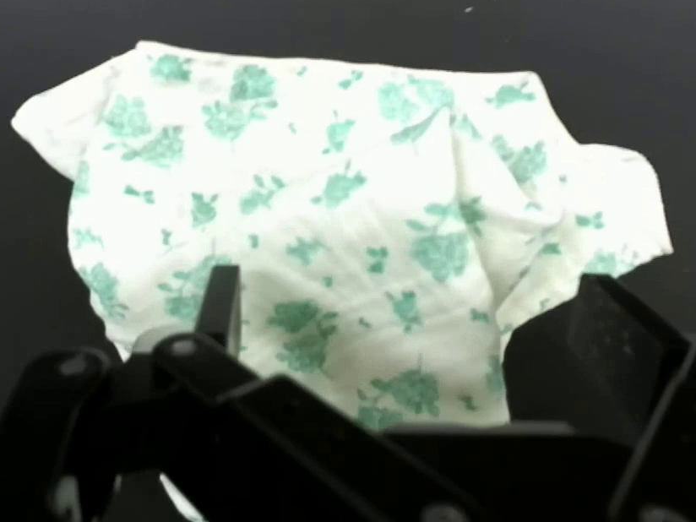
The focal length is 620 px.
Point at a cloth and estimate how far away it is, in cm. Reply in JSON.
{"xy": [324, 202], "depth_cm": 16.3}
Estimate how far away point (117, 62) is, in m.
0.193
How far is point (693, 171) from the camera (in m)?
0.205
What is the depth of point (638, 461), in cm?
7.8
